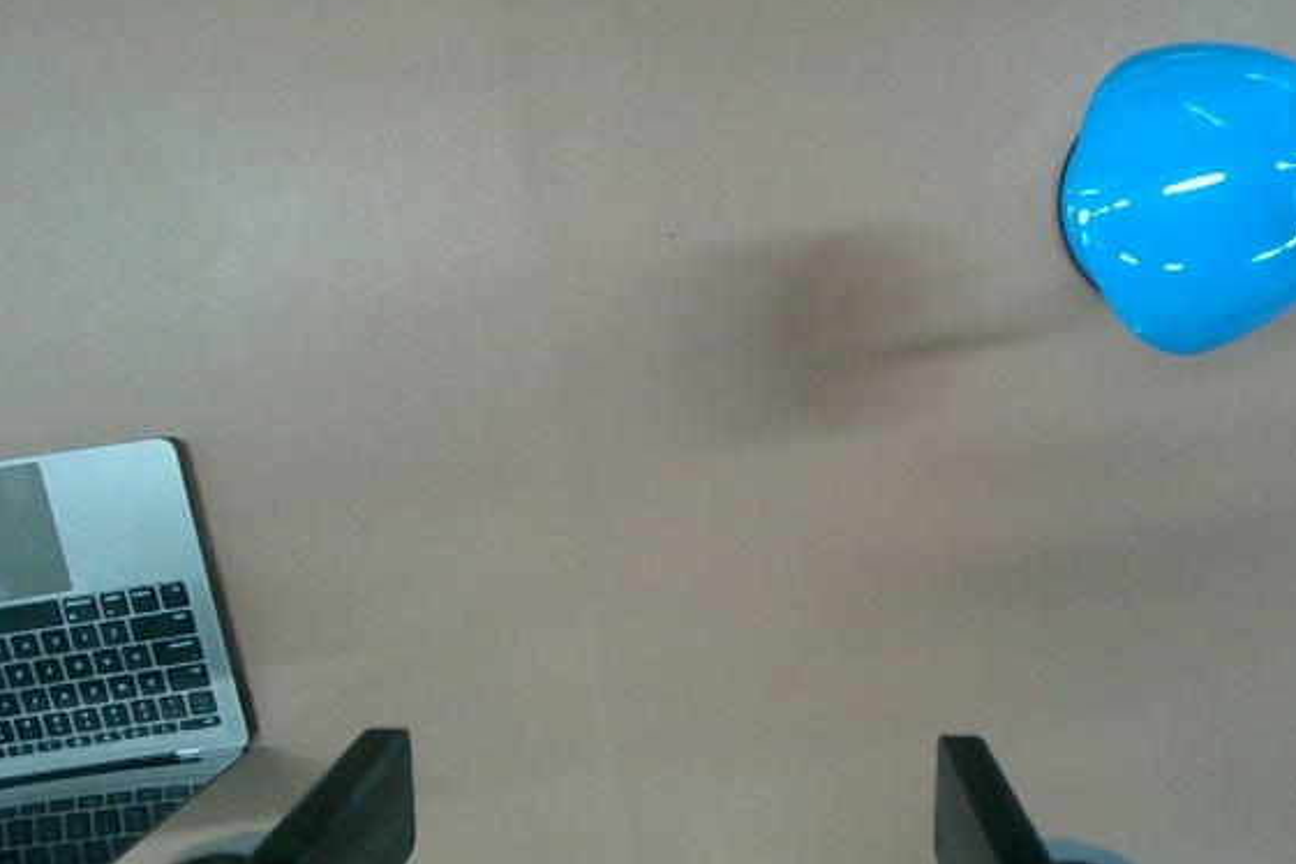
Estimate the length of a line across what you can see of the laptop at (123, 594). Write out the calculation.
Real span ≈ 23.6 cm
Endpoints: (123, 444), (123, 848)
Span in pixels = 848 − 444 = 404 px
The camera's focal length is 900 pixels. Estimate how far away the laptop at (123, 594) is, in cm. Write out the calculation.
Distance from the camera = focal length × real span ÷ span in pixels = 900 × 23.6 ÷ 404 = 52.6 cm
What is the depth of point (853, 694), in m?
0.600
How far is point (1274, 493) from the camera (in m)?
0.585
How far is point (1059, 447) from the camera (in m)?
0.576
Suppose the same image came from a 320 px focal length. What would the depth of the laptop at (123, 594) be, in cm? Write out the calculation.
Distance from the camera = focal length × real span ÷ span in pixels = 320 × 23.6 ÷ 404 = 18.7 cm
